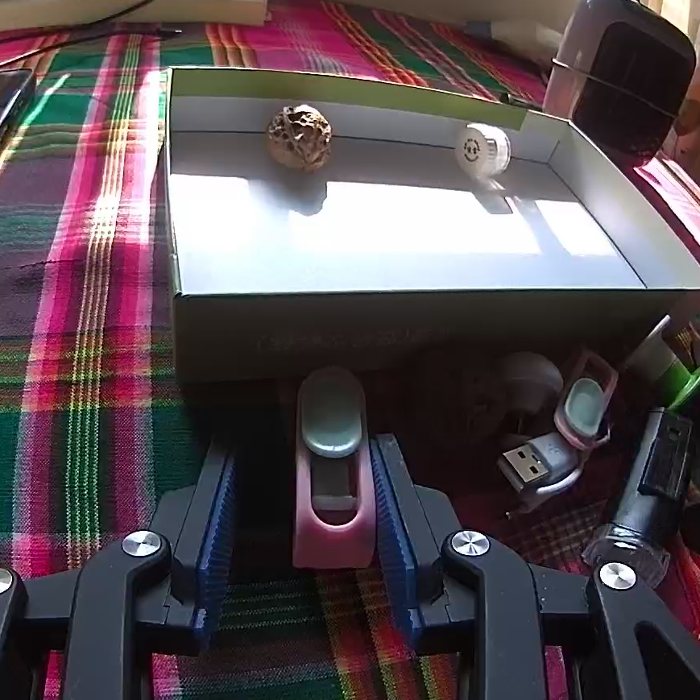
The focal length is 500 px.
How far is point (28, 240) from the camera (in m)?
0.165
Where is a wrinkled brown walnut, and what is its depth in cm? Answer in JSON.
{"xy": [299, 137], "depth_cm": 20.1}
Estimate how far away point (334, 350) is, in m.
0.143
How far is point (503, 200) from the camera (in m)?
0.241
